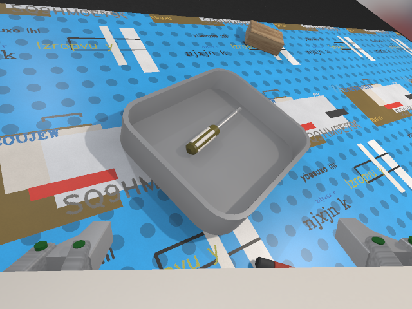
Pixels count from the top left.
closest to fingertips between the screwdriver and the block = screwdriver
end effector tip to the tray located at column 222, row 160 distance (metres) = 0.109
